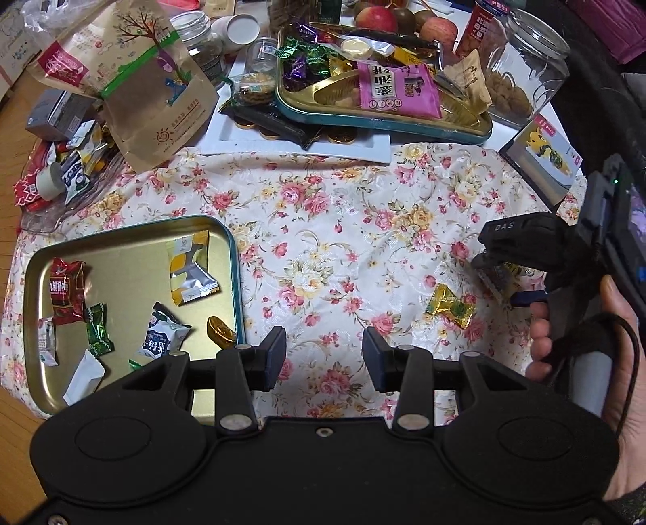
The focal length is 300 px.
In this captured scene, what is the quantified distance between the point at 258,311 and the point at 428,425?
0.247m

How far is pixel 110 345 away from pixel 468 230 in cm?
42.7

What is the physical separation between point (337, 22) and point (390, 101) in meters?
0.259

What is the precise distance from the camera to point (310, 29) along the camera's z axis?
0.315m

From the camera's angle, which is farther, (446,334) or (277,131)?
(277,131)

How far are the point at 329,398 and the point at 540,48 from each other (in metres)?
0.512

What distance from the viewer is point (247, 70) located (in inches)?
13.25

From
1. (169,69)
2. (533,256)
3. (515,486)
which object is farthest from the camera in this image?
(169,69)

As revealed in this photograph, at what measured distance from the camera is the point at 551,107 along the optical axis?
0.441m

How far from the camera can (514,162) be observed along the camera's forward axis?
0.366 metres

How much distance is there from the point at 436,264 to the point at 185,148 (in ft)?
1.070

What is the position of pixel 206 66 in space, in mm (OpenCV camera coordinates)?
(-164, -270, 326)

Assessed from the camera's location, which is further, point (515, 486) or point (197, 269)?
point (197, 269)

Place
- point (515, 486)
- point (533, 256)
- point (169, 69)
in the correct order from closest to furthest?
point (515, 486)
point (533, 256)
point (169, 69)

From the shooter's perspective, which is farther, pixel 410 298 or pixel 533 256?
pixel 410 298

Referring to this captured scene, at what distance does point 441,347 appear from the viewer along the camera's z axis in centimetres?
28.6

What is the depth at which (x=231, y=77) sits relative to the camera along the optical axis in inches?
12.25

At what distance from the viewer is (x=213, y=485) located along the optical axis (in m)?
0.041

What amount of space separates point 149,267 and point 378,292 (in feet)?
0.809

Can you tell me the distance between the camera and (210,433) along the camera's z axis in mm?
55

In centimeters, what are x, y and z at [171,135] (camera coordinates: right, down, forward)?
(-18.5, -15.2, 30.3)

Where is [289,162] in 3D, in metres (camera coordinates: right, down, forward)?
(-0.042, -0.115, 0.331)

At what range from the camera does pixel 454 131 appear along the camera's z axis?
33.3 cm
